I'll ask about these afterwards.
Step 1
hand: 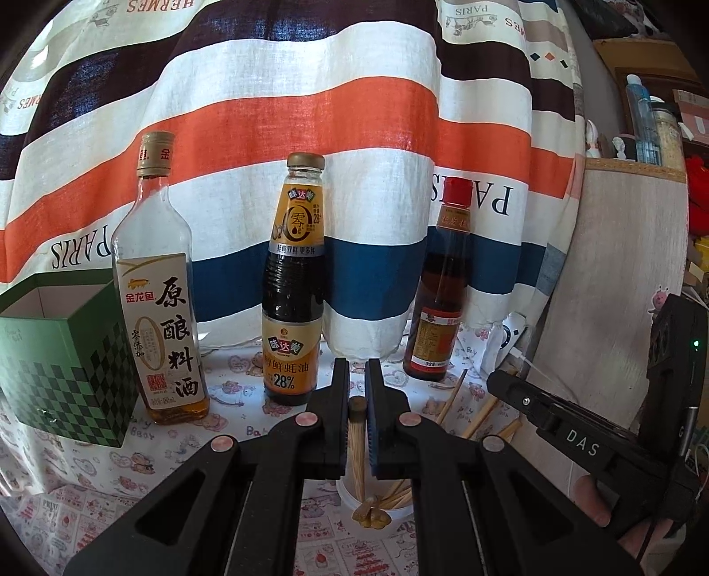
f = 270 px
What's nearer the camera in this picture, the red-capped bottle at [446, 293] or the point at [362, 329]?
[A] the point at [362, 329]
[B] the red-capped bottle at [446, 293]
A
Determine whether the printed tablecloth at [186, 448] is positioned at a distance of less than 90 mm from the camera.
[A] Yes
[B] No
B
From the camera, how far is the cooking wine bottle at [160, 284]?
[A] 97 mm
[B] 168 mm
B
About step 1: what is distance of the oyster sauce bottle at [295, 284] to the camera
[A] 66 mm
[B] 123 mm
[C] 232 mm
C
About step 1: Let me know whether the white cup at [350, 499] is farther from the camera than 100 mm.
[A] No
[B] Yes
B
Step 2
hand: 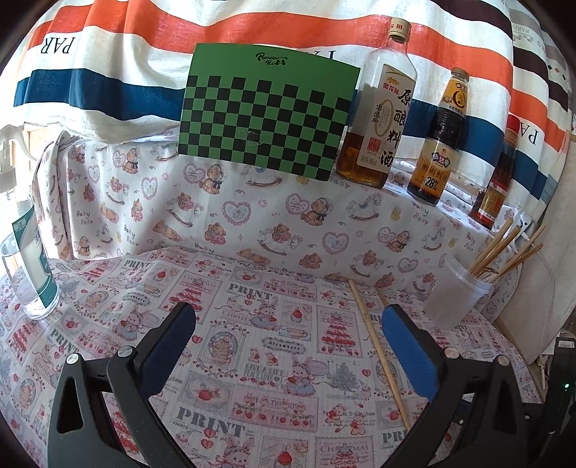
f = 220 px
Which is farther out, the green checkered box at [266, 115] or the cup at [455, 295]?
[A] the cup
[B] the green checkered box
A
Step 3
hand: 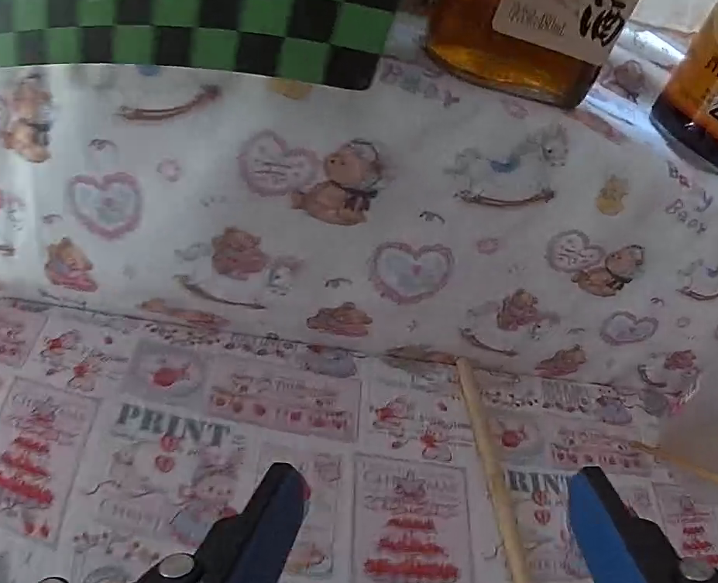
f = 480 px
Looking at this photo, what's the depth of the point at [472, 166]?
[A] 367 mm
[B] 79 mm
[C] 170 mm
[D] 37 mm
C
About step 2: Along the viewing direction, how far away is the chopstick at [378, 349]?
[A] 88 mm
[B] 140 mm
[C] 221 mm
C
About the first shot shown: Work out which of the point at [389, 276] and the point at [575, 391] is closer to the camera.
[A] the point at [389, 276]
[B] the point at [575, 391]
A
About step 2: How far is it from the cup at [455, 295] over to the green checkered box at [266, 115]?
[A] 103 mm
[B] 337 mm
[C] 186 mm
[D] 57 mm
B
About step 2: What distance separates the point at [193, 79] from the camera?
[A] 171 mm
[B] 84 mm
A
